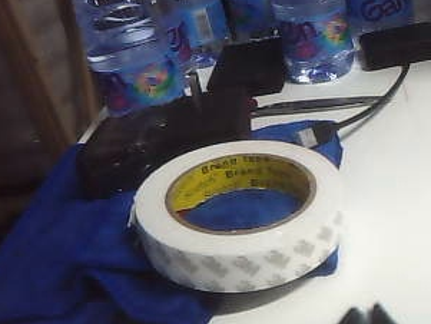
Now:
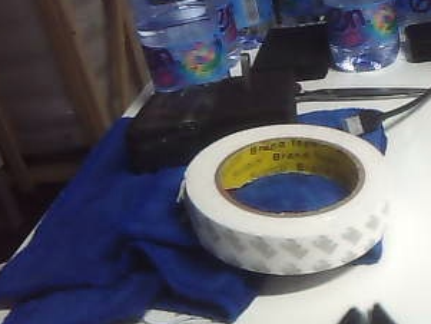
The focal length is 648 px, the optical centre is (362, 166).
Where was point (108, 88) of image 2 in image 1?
[75, 113]
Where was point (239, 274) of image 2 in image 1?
[194, 295]
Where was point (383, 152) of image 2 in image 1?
[337, 163]
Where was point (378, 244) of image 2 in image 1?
[333, 254]
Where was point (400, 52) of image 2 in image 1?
[354, 61]
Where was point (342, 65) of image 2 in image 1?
[298, 77]
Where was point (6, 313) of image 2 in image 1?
out of view
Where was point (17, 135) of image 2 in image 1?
out of view
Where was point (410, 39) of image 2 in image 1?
[364, 48]
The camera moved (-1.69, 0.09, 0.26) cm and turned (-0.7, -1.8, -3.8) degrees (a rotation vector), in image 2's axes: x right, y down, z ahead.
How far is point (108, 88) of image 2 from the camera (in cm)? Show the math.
In image 1: (75, 113)
Lens distortion: small
Corrected for the turn = (75, 113) rotated by (0.7, 1.8, 3.8) degrees = (103, 88)
Disparity in x = 103 - 108 = -5 px, too small to triangulate
Depth by eye ≈ 196.1 cm
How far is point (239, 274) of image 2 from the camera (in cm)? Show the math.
In image 1: (194, 295)
Lens distortion: small
Corrected for the turn = (194, 295) rotated by (0.7, 1.8, 3.8) degrees = (208, 275)
Disparity in x = 208 - 239 = -31 px
Pixels from centre = 208 - 362 = -154 px
Depth = (focal length * move right - pixels from centre * move ahead) / disparity = (648 * (-1.69) - (-154) * 0.26) / (-31) = (-1095.12 - (-40.04)) / (-31) = -1055.08 / (-31) = 34.0 cm
